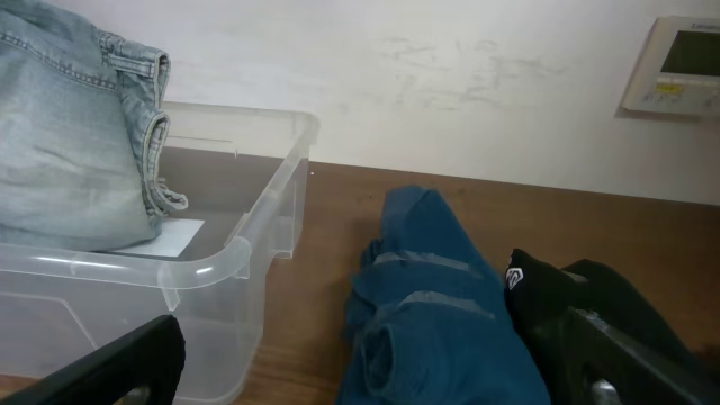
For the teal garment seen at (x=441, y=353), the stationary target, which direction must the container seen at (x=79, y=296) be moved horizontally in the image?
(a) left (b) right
b
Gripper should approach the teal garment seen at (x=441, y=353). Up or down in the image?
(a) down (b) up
a
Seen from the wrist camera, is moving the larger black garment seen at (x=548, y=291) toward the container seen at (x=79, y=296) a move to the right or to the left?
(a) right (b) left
b
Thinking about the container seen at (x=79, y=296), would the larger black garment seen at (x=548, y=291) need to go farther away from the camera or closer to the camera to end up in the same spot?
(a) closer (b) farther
a
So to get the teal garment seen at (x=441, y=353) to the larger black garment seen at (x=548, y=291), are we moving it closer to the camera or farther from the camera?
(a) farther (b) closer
a
